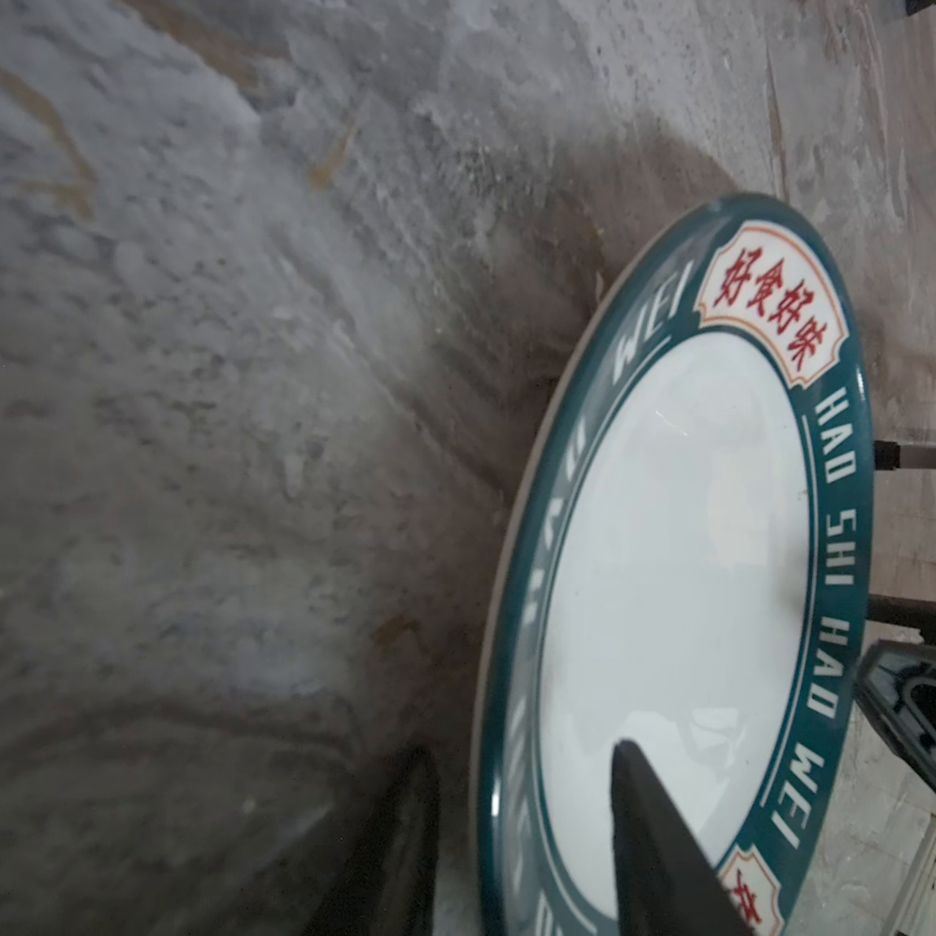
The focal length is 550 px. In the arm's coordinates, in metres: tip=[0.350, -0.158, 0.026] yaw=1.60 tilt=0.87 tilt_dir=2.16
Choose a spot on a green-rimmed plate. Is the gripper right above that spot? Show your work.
Green-rimmed plate: at (682, 584)
Where the gripper would land: (518, 780)
Gap right in the picture ≈ 0.065 m
Gap up in the picture ≈ 0.018 m
Picture right, in the arm's axes = (cos(yaw), sin(yaw)) = (cos(1.60), sin(1.60)) = (-0.029, 1.000)
Picture up, in the arm's axes = (-sin(yaw), cos(yaw)) = (-1.000, -0.029)
Move = gap right × picture right + gap up × picture up = 0.065 × (-0.029, 1.000) + 0.018 × (-1.000, -0.029) = (-0.020, 0.064) m
Target = tip + move = (0.350, -0.158) + (-0.020, 0.064) = (0.330, -0.094) m
Length of the move = √((-0.020)² + 0.064²) = 0.067 m
Lined up (within 0.02 m)? 0.067 ≥ 0.02, so no
